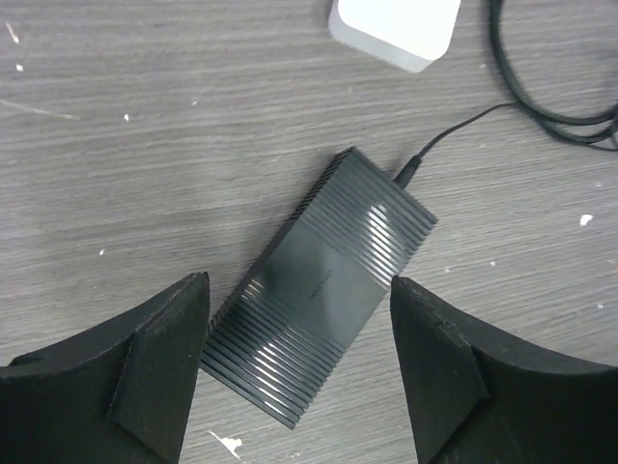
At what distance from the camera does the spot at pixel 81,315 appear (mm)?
about 214 mm
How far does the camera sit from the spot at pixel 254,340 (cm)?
about 20.9 cm
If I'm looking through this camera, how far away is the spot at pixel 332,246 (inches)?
about 8.7 in
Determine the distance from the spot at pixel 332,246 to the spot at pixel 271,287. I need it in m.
about 0.038 m
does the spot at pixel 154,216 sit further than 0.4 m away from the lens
no
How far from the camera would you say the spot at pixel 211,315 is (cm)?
about 22.9 cm
